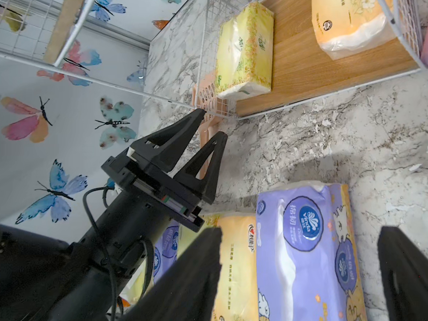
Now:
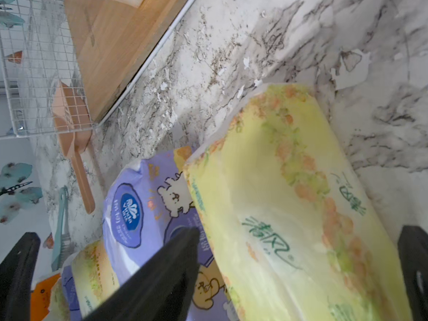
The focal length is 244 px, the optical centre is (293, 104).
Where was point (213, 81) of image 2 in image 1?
[386, 145]
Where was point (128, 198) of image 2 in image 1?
[310, 211]
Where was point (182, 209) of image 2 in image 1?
[342, 237]
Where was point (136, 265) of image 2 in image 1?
[293, 264]
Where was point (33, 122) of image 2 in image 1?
[154, 78]
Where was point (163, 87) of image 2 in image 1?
[325, 123]
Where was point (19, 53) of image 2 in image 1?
[165, 22]
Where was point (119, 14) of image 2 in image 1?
[306, 53]
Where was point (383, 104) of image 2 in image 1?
out of view
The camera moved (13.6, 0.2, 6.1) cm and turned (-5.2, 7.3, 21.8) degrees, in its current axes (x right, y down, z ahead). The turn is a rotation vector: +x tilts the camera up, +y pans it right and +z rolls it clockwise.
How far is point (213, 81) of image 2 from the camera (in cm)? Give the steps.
Same point in image 1: (386, 145)
Lens distortion: small
Corrected for the turn = (386, 145) rotated by (5.2, -7.3, -21.8) degrees = (356, 92)
Disparity in x = 356 − 213 = 143 px
Pixels from centre = 356 − 293 = 63 px
Depth = (focal length × move right − pixels from centre × move ahead) ÷ disparity = (244 × 13.6 − 63 × 6.1) ÷ 143 = (3318.4 − 384.3) ÷ 143 = 2934.1 ÷ 143 = 20.5 cm
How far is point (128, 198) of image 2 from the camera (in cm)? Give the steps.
Same point in image 1: (310, 211)
Lens distortion: small, but non-square pixels can throw off triangulation
Estimated depth ≈ 17.7 cm
